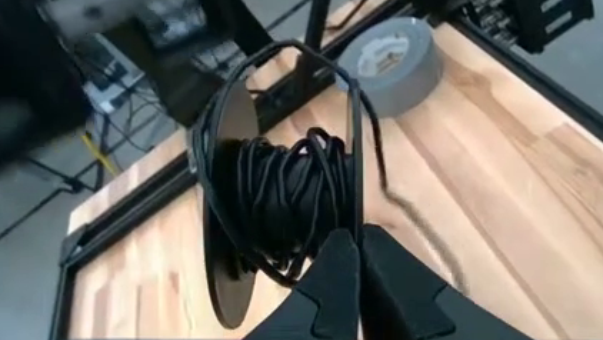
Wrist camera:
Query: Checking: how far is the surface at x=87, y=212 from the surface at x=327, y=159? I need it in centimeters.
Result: 87.3cm
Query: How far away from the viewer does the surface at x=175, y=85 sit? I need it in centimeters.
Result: 63.8cm
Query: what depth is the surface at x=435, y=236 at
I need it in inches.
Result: 18.1in
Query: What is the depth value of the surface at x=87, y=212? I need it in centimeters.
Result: 89.2cm
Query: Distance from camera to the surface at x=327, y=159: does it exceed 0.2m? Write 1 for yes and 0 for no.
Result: 0
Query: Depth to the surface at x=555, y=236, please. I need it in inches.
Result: 15.5in
